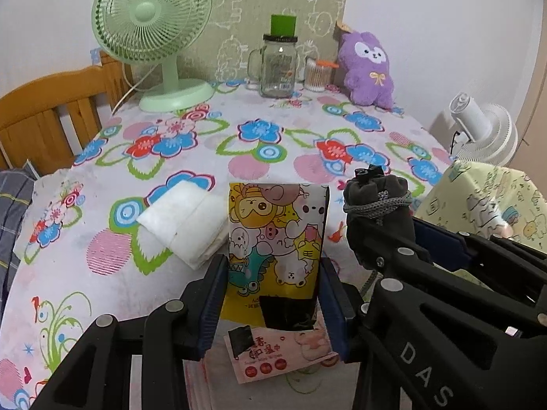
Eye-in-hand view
(1) After turning the printed photo 360 degrees, which side of the green fan is the yellow cartoon tissue pack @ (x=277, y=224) on, left or right?
Options: right | left
Solution: right
(2) If the purple plush toy and the green fan swapped places, would the purple plush toy end up farther right in the picture?
Options: no | yes
Solution: no
(3) If a list named the purple plush toy as the bulky one and the yellow cartoon tissue pack as the compact one, would the list contain an error?
Options: yes | no
Solution: no
(4) If paint floods the photo upward from the bottom, does the yellow cartoon tissue pack stay clear of it longer than the purple plush toy?
Options: yes | no
Solution: no
(5) If a horizontal line swept down the image from its top edge, which would it touch first, the yellow cartoon tissue pack or the purple plush toy?
Options: the purple plush toy | the yellow cartoon tissue pack
Solution: the purple plush toy
(6) If the purple plush toy and the yellow cartoon tissue pack were slid sideways until both sat on one line of sight from the camera, which would block the view of the other, the yellow cartoon tissue pack or the purple plush toy?
Options: the yellow cartoon tissue pack | the purple plush toy
Solution: the yellow cartoon tissue pack
